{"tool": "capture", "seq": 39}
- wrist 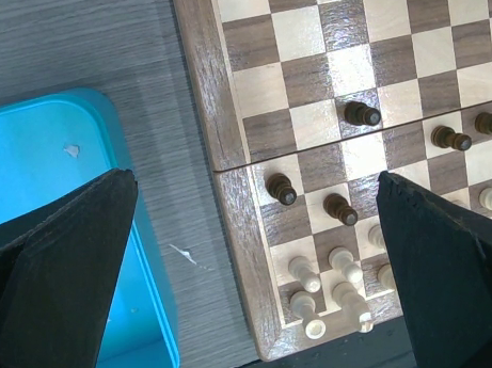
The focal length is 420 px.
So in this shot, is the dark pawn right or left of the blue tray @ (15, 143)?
right
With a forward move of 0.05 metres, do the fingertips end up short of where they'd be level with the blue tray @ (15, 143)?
Yep.
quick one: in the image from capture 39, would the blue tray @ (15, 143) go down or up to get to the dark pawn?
down
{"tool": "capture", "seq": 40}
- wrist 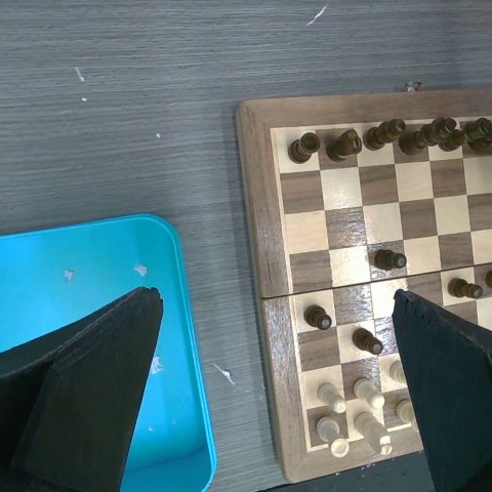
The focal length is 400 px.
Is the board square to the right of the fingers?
Yep.
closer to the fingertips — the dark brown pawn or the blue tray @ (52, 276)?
dark brown pawn
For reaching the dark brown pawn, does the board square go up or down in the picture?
up
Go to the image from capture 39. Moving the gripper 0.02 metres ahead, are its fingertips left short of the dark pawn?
Yep.
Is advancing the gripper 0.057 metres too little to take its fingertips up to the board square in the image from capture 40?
Yep.
